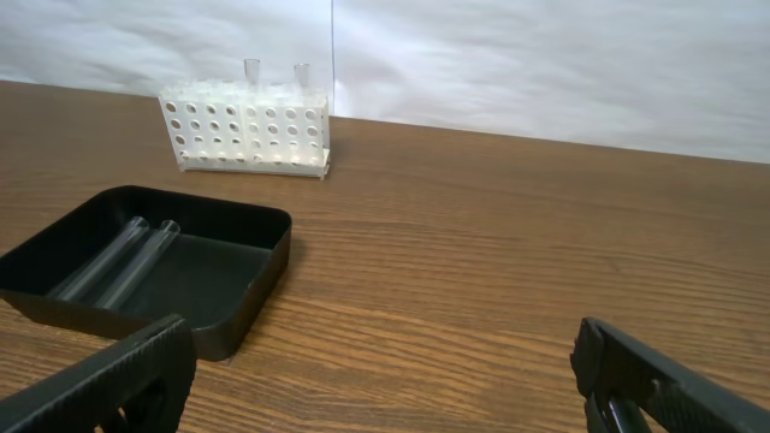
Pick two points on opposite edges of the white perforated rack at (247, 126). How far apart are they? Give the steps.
Real size ≈ 18.1 cm
Edge pixels: (164, 112), (328, 121)
Size in the image = √((328 - 164)² + (121 - 112)²) = 164 px
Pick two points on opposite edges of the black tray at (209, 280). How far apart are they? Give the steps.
Real size ≈ 18.7 cm
Edge pixels: (18, 247), (272, 289)
Size in the image = √((272 - 18)² + (289 - 247)²) = 257 px
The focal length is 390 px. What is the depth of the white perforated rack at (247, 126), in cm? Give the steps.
Distance from the camera = focal length × real size / size in the image = 390 × 18.1 / 164 = 43.0 cm
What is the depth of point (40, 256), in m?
0.299
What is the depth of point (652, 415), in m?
0.068
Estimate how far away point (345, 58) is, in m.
0.574
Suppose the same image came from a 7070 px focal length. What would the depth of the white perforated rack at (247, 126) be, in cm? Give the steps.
Distance from the camera = focal length × real size / size in the image = 7070 × 18.1 / 164 = 780.3 cm
